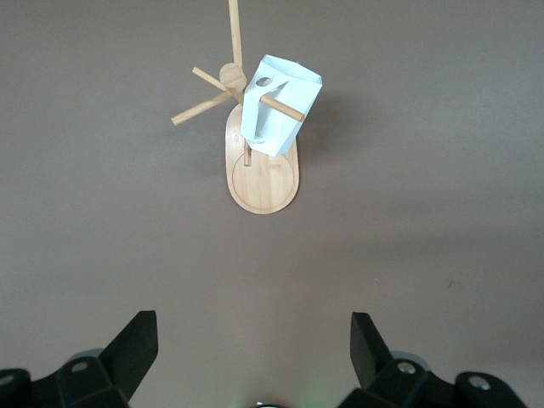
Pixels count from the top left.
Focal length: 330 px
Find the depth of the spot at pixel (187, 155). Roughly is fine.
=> Close to 64cm.
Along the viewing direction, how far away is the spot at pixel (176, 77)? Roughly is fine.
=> About 62cm.
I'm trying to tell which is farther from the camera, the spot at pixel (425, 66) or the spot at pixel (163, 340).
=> That would be the spot at pixel (163, 340).
